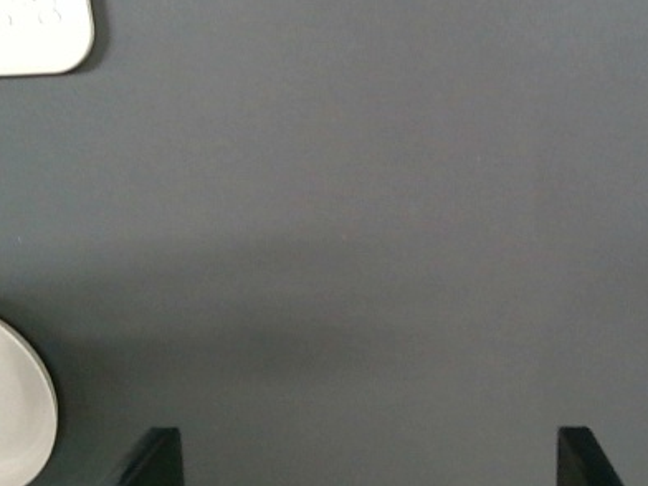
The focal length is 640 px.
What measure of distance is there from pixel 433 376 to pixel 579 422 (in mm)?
134

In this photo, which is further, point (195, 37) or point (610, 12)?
point (195, 37)

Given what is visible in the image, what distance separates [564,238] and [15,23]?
0.465 m

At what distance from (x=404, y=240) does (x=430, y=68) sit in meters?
0.138

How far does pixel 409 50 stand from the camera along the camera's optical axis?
1.561 ft

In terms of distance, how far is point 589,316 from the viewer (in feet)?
1.673

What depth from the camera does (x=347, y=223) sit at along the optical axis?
52.4 centimetres

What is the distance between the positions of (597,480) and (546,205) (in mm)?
398

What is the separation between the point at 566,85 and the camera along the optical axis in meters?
0.461

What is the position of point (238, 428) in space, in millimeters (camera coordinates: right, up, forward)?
(-76, -169, 601)

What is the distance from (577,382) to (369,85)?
30.4 centimetres

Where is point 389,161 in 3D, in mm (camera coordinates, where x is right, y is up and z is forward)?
(52, 65, 503)

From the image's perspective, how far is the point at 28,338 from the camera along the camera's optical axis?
2.004 ft

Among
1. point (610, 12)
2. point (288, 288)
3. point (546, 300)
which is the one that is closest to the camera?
point (610, 12)

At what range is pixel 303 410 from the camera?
22.96 inches

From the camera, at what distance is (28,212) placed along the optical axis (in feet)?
1.881

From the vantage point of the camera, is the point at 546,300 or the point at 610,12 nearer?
the point at 610,12

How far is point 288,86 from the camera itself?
50.1 centimetres

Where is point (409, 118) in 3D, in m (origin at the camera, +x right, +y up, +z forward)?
(0.066, 0.097, 0.490)

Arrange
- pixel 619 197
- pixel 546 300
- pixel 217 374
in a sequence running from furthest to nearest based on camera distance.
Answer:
pixel 217 374
pixel 546 300
pixel 619 197

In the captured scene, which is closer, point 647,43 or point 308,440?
point 647,43

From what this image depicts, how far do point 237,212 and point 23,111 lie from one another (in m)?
0.191

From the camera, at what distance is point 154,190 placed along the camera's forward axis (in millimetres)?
546
